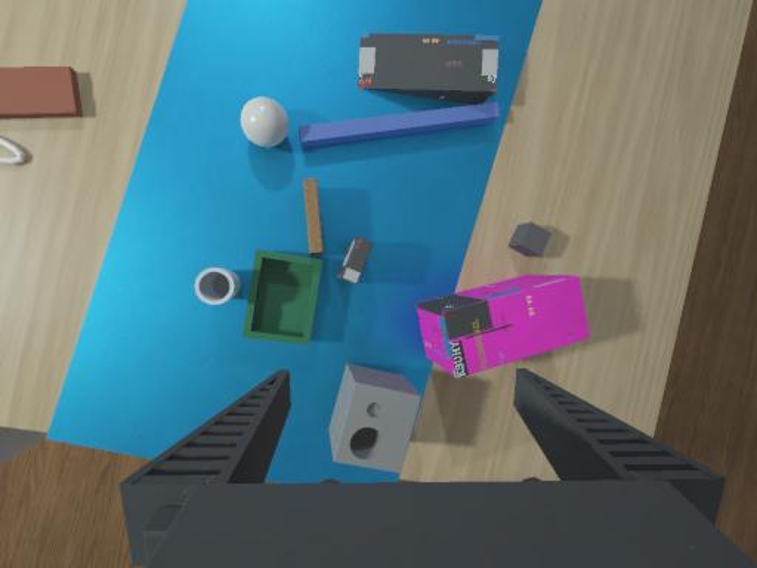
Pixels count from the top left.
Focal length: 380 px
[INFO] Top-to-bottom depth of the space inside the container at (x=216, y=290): 40 mm
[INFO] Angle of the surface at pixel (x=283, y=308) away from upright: 90 deg
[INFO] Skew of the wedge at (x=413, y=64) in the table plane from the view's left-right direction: 3 deg
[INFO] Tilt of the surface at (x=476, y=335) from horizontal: 0 deg
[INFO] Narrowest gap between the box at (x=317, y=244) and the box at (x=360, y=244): 24 mm
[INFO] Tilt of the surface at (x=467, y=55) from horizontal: 14 deg
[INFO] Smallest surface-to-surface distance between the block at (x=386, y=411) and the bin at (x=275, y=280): 46 mm
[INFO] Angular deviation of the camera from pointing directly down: 11 deg
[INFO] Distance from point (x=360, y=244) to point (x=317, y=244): 40 mm
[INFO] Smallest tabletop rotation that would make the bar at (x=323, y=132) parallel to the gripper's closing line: 11 deg
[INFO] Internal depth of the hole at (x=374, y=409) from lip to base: 4 mm
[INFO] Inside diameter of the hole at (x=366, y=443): 29 mm
